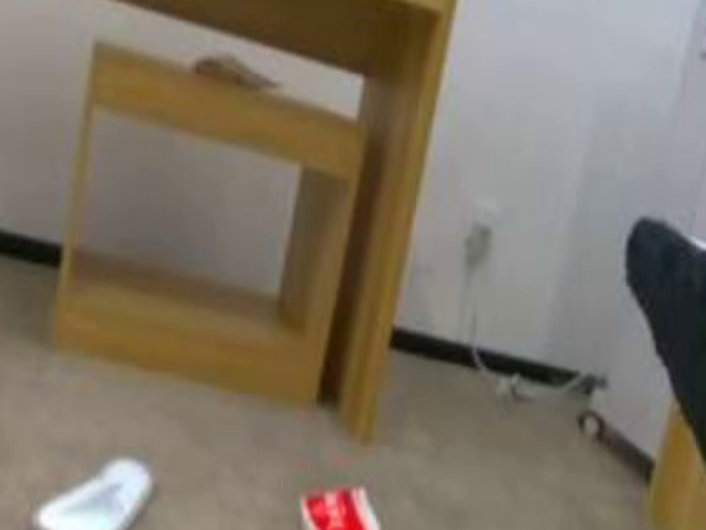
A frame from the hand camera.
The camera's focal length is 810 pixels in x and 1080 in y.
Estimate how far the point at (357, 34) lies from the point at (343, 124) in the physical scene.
29 centimeters.
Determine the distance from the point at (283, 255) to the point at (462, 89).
62 centimeters.
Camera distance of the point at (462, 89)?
234 centimeters.
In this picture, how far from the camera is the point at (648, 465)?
220 centimeters.
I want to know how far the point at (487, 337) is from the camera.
250 centimeters.
